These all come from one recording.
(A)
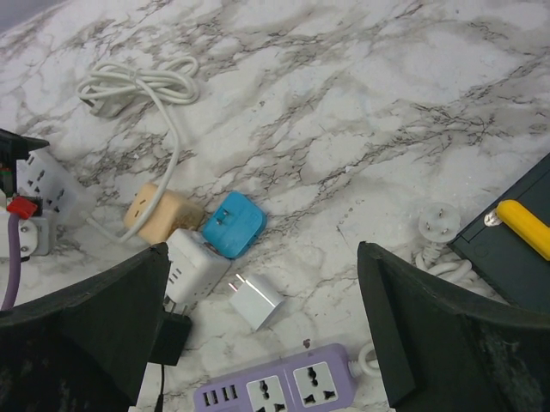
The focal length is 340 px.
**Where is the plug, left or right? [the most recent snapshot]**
left

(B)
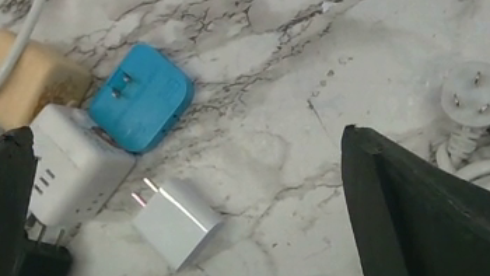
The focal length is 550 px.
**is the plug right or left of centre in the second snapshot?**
left

